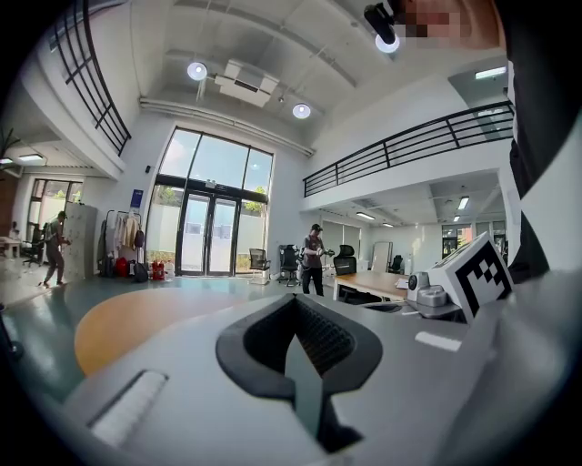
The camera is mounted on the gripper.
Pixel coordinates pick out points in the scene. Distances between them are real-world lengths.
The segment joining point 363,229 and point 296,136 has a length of five hundred sixty-five centimetres.
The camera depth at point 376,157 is two hundred fifty-nine centimetres.
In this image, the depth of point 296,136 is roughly four hundred fifty-five centimetres.
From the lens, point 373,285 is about one hundred twenty-eight centimetres away.
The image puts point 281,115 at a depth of three hundred ninety-eight centimetres.
